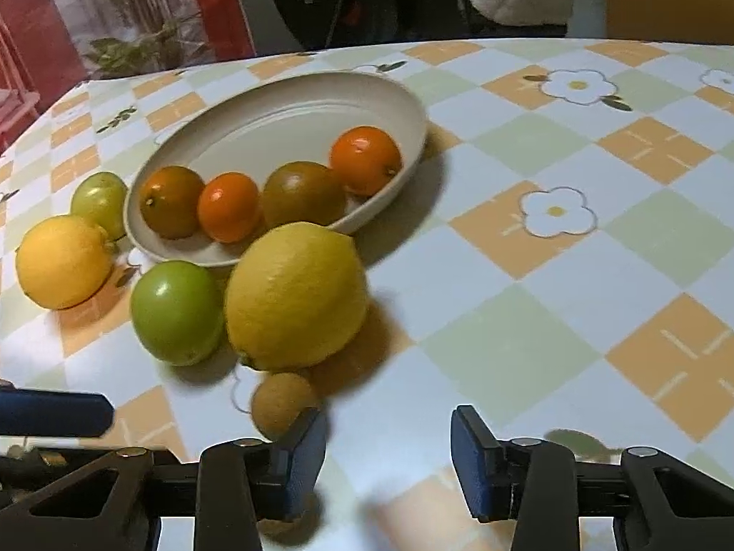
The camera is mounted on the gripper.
[request] If the photo were rotated 180 degrees, which side of the yellow fruit located at [298, 289] would the green fruit located at [176, 301] be on, right or left?
[reply] right
[request] To approach the green fruit located at [176, 301] from the side away from the yellow fruit located at [298, 289], do I come in from the left or right, in the camera view?
[reply] left
